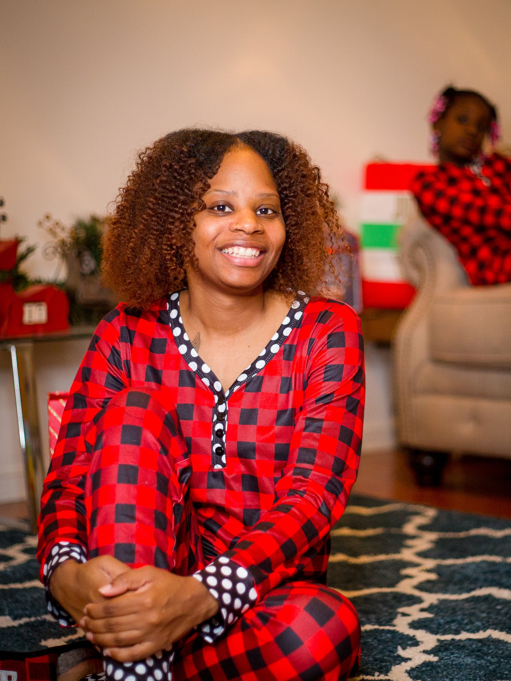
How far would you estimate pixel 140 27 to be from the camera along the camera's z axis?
2594mm

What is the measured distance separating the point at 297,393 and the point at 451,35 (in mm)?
2945

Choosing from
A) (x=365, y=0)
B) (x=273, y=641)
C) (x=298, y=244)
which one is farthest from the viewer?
(x=365, y=0)

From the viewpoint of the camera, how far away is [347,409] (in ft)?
3.53

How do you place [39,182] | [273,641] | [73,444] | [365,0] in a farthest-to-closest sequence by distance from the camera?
[365,0] > [39,182] > [73,444] > [273,641]

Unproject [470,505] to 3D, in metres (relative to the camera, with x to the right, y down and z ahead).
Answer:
(0.66, 0.51, 2.32)

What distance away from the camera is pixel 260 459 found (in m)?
1.10

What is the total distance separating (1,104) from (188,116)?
0.67m

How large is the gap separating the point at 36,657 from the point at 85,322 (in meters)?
1.48

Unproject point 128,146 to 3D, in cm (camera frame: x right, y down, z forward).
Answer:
(-44, -67, 259)

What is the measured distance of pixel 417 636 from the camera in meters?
1.34

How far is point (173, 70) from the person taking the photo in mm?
2676

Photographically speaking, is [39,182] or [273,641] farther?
[39,182]

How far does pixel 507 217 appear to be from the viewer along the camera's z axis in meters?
2.47

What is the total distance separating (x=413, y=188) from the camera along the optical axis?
2.51 meters

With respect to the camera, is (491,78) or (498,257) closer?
(498,257)

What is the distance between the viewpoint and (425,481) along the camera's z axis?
2562 millimetres

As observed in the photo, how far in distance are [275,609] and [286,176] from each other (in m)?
0.69

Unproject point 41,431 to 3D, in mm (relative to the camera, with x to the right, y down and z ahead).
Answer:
(-608, 258, 2137)

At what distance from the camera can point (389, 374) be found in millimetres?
3342

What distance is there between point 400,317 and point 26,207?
158cm

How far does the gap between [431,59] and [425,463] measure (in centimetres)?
193
